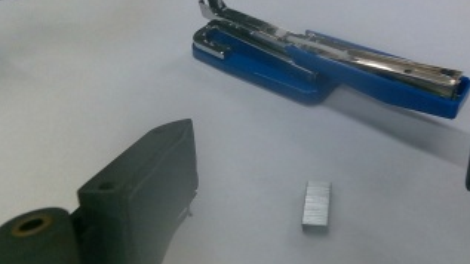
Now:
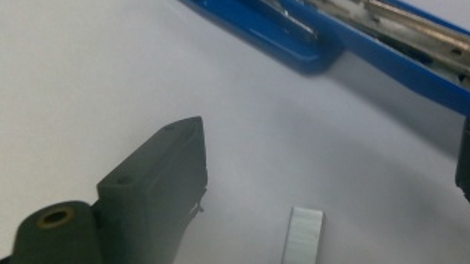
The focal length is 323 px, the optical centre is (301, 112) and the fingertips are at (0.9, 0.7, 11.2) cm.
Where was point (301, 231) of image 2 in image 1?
[314, 194]
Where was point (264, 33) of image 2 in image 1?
[275, 78]
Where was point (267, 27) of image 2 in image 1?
[277, 75]
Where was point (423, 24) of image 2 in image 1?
[387, 59]
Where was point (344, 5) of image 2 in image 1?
[334, 52]
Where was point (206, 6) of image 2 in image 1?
[230, 64]
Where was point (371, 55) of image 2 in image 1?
[355, 81]
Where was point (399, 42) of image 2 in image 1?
[372, 69]
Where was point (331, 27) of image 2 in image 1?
[326, 65]
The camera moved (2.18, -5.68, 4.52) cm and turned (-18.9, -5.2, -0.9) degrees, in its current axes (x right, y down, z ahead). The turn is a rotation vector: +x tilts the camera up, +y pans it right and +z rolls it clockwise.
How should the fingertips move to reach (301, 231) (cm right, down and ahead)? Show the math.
In image 1: (314, 194)
Lens distortion: small
Without the rotation = (314, 194) rotated by (18.9, 5.2, 0.9) degrees = (343, 86)
Parallax in y = 86 − 231 = -145 px
Pixels from centre = 86 − 112 = -26 px
Depth = (focal length × move down − pixels from centre × move ahead) ÷ parallax = (323 × (-5.68) − (-26) × 4.52) ÷ (-145) = (-1834.64 − (-117.52)) ÷ (-145) = -1717.12 ÷ (-145) = 11.8 cm
Right of the camera = (x − centre x) × depth ÷ focal length = (301 − 301) × 11.8 ÷ 323 = 0.0 cm
Down from the camera = (y − centre y) × depth ÷ focal length = (231 − 112) × 11.8 ÷ 323 = 4.3 cm
Offset = (right, down, depth) − fingertips = (0.0, 4.3, 11.8) − (0.9, 0.7, 11.2) = (-0.9, 3.6, 0.6) cm
Between the fingers? no
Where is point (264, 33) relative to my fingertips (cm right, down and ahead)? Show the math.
In image 1: (275, 78)
Lens distortion: small
Without the rotation = (275, 78) rotated by (18.9, 5.2, 0.9) degrees = (305, -38)
Parallax in y = -38 − 33 = -71 px
Pixels from centre = -38 − 112 = -150 px
Depth = (focal length × move down − pixels from centre × move ahead) ÷ parallax = (323 × (-5.68) − (-150) × 4.52) ÷ (-71) = (-1834.64 − (-678)) ÷ (-71) = -1156.64 ÷ (-71) = 16.3 cm
Right of the camera = (x − centre x) × depth ÷ focal length = (264 − 301) × 16.3 ÷ 323 = -1.9 cm
Down from the camera = (y − centre y) × depth ÷ focal length = (33 − 112) × 16.3 ÷ 323 = -4.0 cm
Offset = (right, down, depth) − fingertips = (-1.9, -4.0, 16.3) − (0.9, 0.7, 11.2) = (-2.8, -4.7, 5.1) cm
Between the fingers? no
